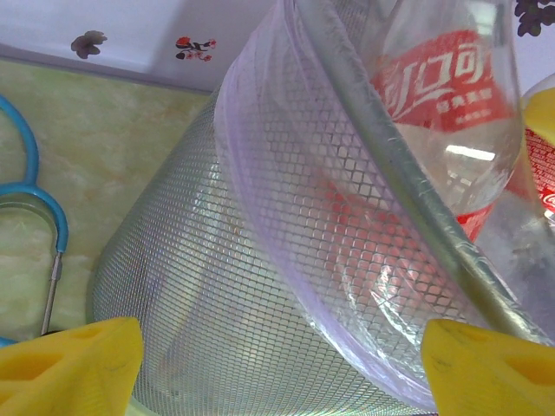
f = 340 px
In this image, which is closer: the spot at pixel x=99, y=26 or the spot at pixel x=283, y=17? the spot at pixel x=283, y=17
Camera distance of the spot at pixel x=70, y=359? 65 mm
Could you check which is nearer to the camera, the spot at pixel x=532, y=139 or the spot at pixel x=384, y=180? the spot at pixel x=384, y=180
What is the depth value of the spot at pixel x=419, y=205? 84 mm
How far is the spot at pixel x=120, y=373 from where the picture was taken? 82 mm
